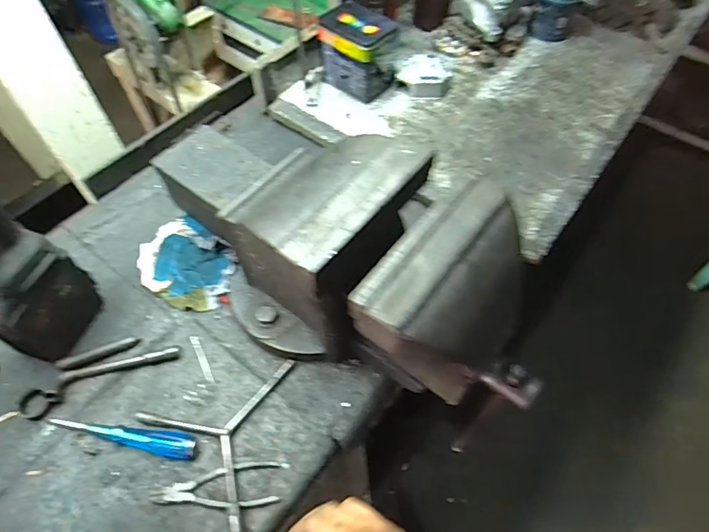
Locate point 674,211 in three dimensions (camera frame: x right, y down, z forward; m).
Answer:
(1.364, -0.234, 1.887)

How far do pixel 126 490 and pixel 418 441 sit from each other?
0.957 metres

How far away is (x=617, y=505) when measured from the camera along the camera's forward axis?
1208 mm

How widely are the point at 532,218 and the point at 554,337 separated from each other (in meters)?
0.717

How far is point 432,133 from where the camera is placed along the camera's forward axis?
85.2 centimetres

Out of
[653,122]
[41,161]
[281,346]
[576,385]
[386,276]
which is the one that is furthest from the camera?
[653,122]

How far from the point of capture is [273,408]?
61.1cm

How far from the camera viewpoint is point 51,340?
634mm

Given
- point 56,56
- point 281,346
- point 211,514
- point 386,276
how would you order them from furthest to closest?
point 56,56 → point 281,346 → point 211,514 → point 386,276

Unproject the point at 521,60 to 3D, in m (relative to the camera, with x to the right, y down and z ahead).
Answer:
(0.361, -0.445, 0.973)

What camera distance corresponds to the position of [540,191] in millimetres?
770

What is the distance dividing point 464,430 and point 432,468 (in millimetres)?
149

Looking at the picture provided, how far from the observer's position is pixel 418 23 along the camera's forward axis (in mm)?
1038

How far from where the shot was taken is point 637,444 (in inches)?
48.50

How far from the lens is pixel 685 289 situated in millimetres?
1677

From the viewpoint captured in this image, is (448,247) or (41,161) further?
(41,161)

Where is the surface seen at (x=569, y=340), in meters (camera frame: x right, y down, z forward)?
(0.628, 0.218, 1.305)

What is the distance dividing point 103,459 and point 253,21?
1.087 m

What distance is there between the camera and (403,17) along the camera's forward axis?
1071 millimetres

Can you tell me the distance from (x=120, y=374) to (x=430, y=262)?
483 mm

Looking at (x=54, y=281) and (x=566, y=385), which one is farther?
(x=566, y=385)

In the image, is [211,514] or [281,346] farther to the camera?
[281,346]

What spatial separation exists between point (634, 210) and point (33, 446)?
2137 mm
